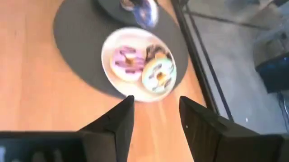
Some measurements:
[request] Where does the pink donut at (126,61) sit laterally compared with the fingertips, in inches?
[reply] I'd say 2.1 in to the left.
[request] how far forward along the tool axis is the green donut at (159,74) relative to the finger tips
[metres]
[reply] 0.217 m.
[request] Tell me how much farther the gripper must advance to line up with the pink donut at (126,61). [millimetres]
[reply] 227 mm along the approach axis.
